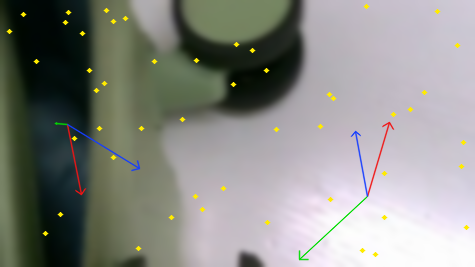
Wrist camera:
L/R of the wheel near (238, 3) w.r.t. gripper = Right.
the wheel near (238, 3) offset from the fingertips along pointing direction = 5.1 inches.
